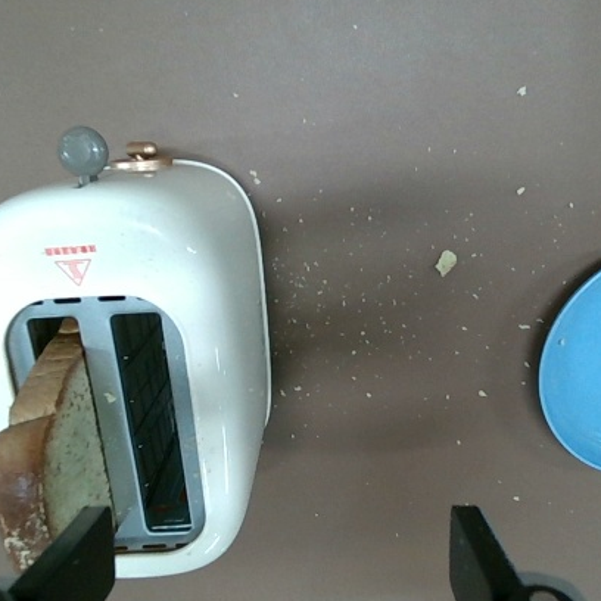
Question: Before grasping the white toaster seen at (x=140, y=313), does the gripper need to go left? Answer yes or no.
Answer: yes

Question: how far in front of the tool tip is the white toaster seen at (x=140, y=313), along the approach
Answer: It's 14.6 cm.

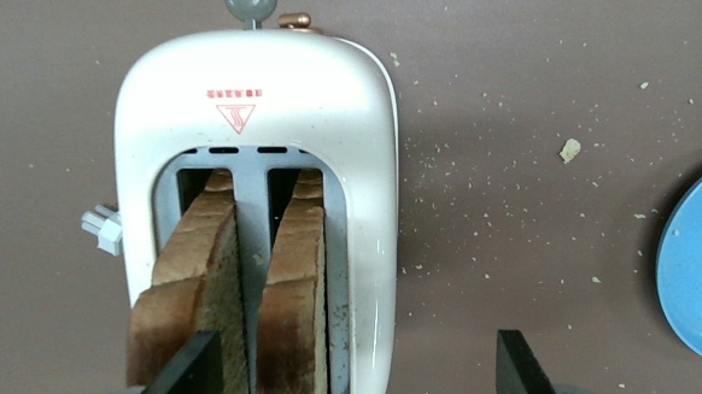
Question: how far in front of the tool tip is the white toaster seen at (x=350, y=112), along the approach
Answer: It's 4.8 cm.

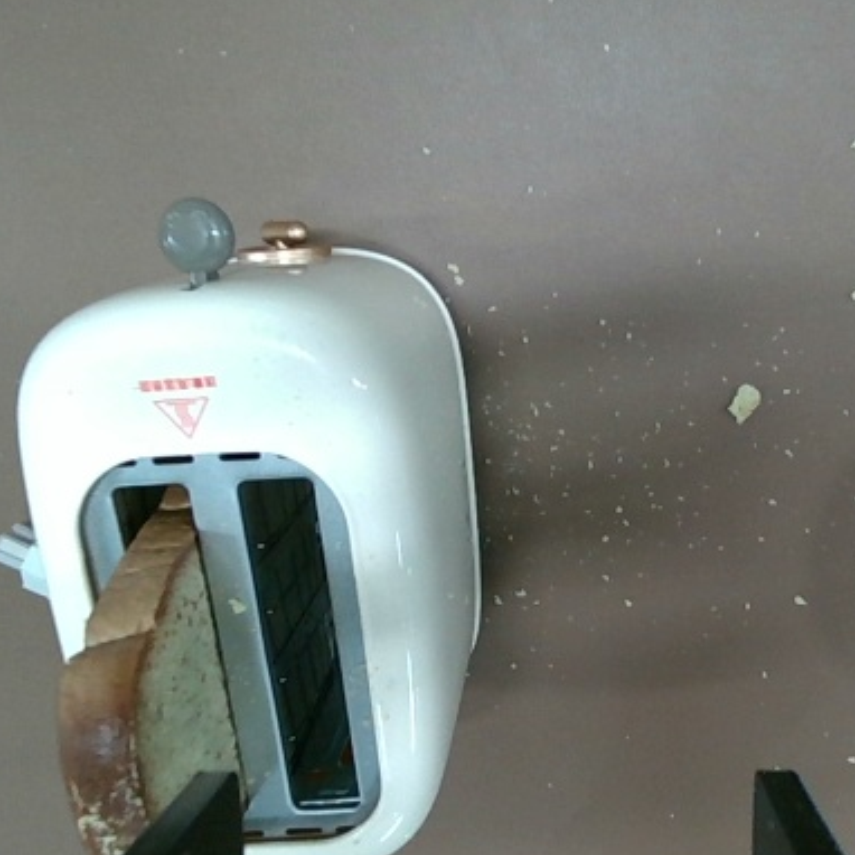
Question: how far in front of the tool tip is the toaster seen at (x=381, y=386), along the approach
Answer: It's 12.4 cm.

